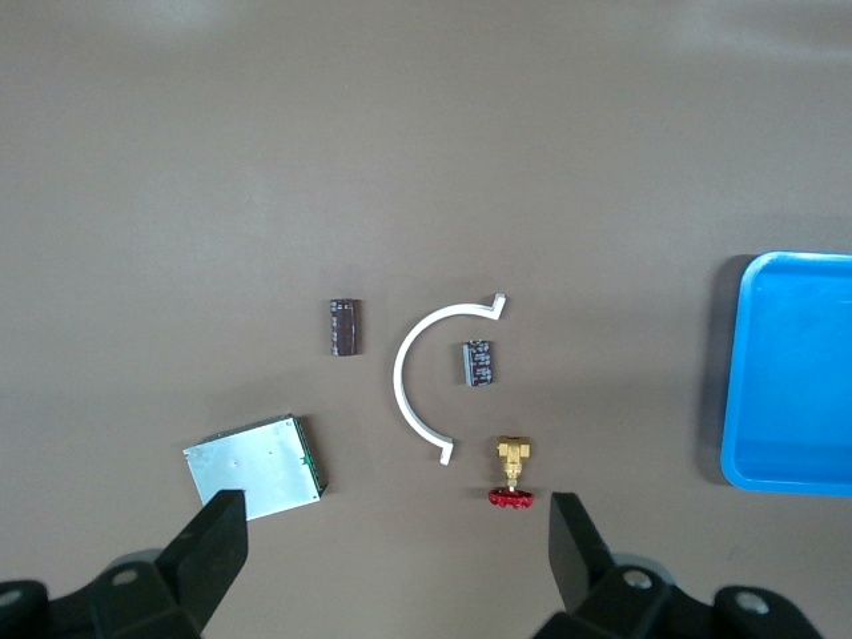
Question: What's the horizontal offset of the white curved clip from the tool tip in this view?
Answer: 7.7 cm to the right

Question: Relative to the claw's center line in the wrist camera, how far up or down is the white curved clip?
Answer: 4.2 cm up

Question: In the approach direction, what's the distance between the fingertips and the white curved clip?
Answer: 39.7 cm

